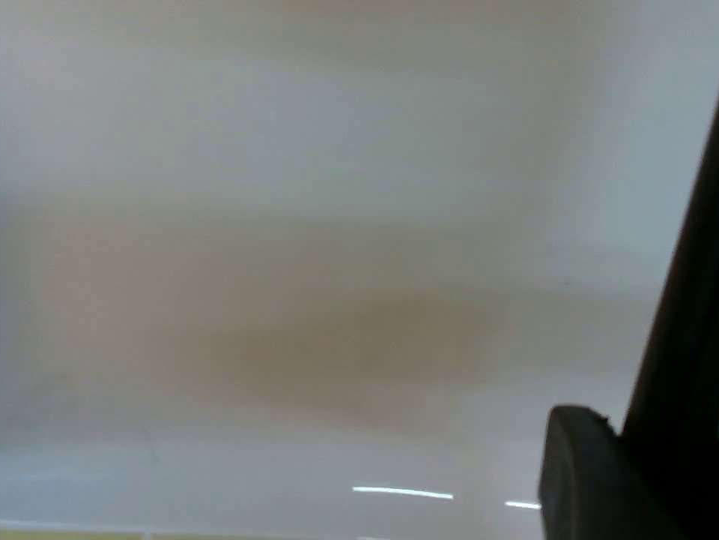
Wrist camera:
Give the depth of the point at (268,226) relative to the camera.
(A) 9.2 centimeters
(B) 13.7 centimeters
B

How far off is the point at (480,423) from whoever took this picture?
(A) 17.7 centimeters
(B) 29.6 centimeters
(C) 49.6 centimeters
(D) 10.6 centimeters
A

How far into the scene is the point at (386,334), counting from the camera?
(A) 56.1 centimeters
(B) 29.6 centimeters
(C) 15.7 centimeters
C

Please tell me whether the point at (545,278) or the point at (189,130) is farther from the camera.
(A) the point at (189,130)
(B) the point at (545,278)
B

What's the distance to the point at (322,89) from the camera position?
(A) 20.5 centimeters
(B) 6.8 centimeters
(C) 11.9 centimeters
C

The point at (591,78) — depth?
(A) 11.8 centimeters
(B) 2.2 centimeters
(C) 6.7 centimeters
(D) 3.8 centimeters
A

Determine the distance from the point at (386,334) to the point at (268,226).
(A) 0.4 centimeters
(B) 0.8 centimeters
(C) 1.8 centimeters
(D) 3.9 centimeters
D

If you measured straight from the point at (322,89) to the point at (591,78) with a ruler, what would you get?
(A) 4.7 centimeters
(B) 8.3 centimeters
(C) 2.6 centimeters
A

